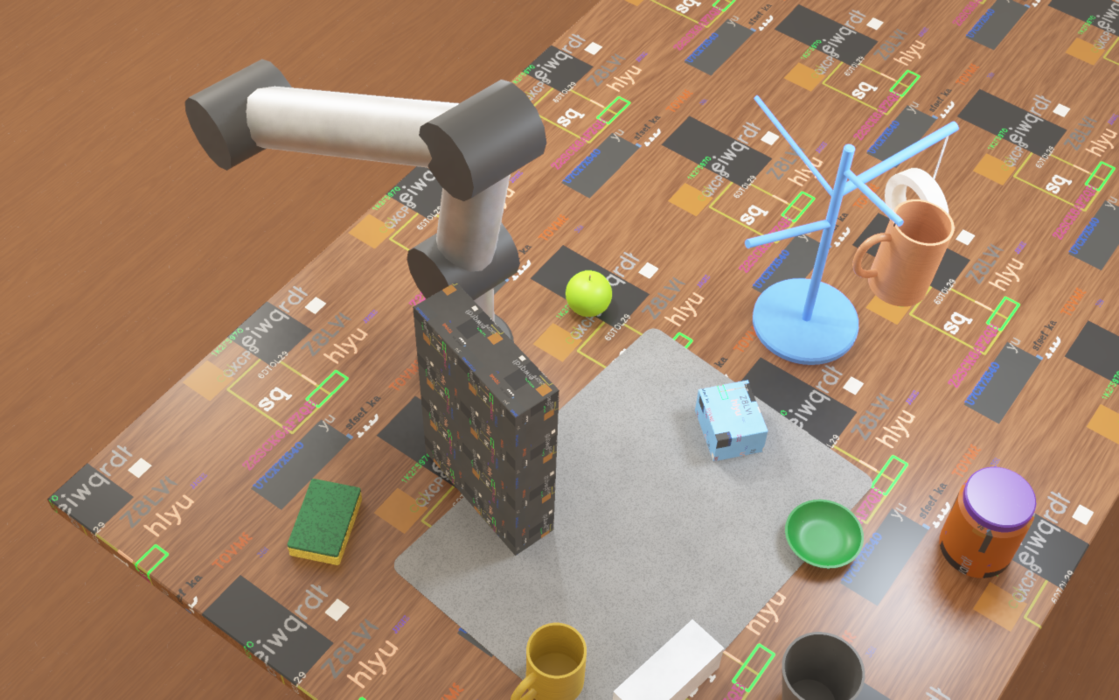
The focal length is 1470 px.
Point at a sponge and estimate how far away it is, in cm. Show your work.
Position in the image: (324, 521)
Endpoints: (311, 559), (337, 483)
Size in the image = √((337 − 311)² + (559 − 483)²) = 80 px
Real size ≈ 10.1 cm
Depth = focal length × real size ÷ size in the image = 1470 × 10.1 ÷ 80 = 185.6 cm
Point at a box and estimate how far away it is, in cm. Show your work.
Position in the image: (488, 416)
Endpoints: (415, 332), (555, 493)
Size in the image = √((555 − 415)² + (493 − 332)²) = 213 px
Real size ≈ 25.2 cm
Depth = focal length × real size ÷ size in the image = 1470 × 25.2 ÷ 213 = 173.9 cm
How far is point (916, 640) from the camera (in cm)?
173.6
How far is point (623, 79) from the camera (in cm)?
230.3
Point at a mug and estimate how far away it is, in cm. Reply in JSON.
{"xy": [553, 664], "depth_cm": 170.0}
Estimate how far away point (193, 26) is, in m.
3.302
